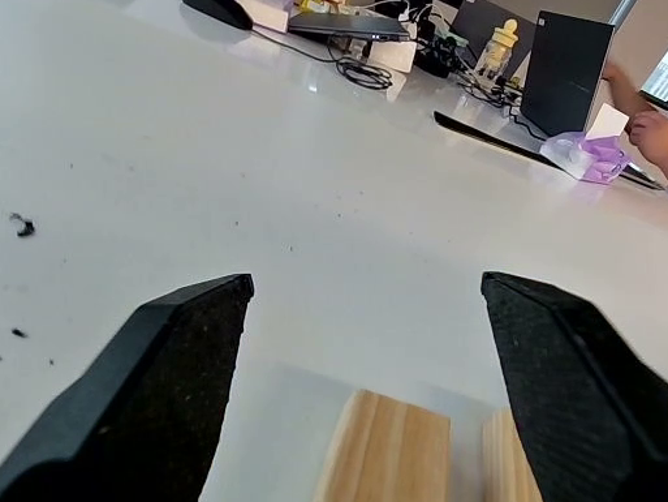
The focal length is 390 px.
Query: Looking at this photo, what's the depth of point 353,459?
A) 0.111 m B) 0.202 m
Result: A
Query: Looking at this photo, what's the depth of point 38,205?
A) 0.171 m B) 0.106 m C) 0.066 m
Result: A
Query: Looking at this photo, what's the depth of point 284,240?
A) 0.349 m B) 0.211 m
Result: B
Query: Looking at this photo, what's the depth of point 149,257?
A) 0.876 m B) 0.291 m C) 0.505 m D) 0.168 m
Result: D
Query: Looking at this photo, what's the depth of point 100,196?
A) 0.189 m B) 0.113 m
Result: A
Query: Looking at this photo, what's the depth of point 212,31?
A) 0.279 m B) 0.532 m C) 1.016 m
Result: B
